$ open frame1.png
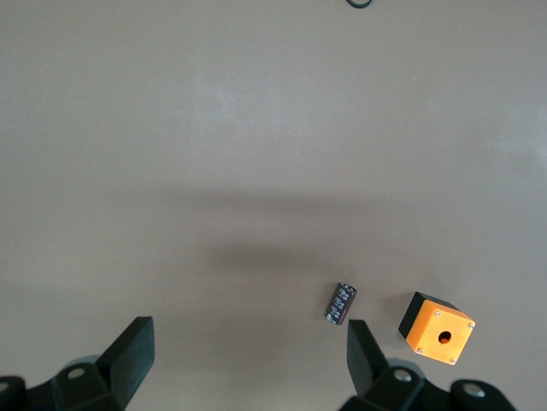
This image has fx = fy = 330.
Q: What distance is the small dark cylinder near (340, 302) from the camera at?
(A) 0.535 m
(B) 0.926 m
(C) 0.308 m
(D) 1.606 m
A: A
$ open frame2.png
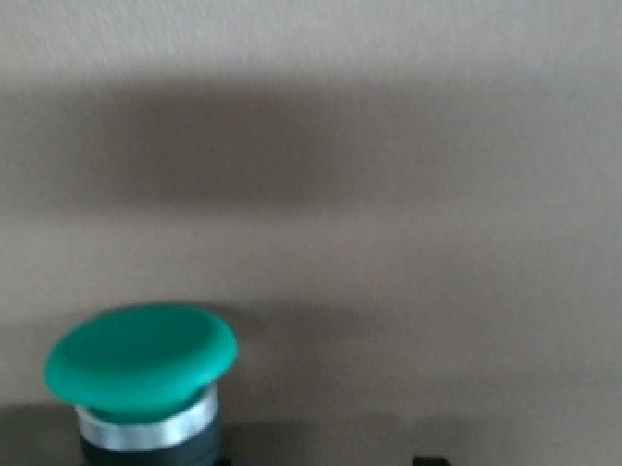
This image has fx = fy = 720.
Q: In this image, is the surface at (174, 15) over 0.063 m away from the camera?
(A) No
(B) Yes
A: B
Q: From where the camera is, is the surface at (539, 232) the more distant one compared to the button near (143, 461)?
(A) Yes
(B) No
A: A
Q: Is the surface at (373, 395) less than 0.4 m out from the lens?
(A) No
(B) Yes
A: B
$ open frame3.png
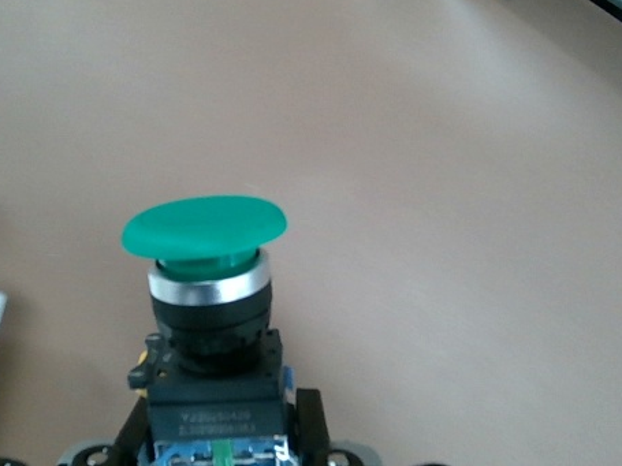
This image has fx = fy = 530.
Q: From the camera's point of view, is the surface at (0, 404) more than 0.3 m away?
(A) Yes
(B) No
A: A
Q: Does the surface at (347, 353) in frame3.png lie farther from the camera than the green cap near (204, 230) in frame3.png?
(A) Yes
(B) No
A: A
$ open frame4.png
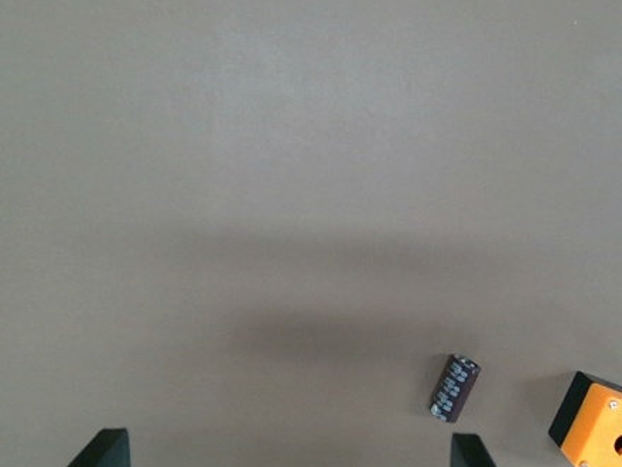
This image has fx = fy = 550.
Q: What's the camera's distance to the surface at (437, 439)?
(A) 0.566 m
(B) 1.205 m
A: A
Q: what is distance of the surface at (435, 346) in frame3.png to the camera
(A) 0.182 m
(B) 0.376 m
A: B
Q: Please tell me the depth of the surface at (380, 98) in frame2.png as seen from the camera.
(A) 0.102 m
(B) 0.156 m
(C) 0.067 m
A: B
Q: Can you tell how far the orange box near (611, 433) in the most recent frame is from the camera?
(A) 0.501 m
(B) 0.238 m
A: A
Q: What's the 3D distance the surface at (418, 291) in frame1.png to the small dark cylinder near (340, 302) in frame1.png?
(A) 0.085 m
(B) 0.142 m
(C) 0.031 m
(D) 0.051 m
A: B
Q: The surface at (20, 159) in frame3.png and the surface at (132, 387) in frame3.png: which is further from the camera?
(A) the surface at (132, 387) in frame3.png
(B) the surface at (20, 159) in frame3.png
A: B
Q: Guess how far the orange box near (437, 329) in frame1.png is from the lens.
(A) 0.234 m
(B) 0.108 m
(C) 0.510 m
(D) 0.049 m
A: C
